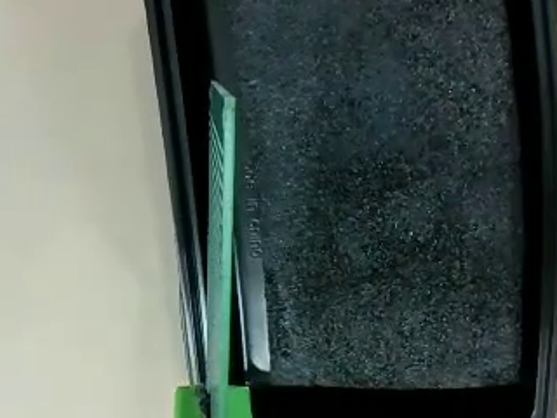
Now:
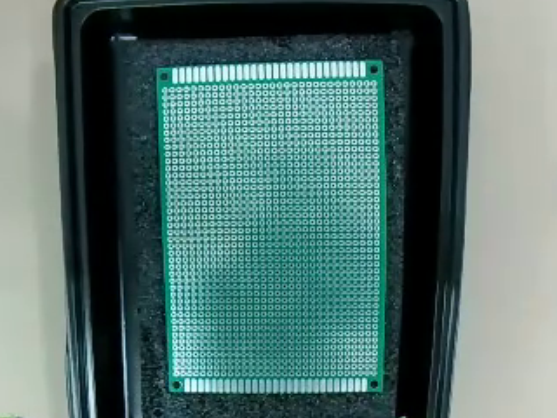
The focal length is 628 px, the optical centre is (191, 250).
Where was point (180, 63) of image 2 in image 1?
[281, 5]
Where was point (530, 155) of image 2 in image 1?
out of view
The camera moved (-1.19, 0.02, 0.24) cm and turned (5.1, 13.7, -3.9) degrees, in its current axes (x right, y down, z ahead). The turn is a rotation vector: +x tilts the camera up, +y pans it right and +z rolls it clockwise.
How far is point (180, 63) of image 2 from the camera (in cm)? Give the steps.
Match in image 1: (281, 5)
Lens distortion: too large to triangulate
Depth by eye ~ 21.7 cm
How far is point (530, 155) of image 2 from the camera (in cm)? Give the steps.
Match in image 1: out of view, so can't triangulate
Depth by eye ~ 21.5 cm
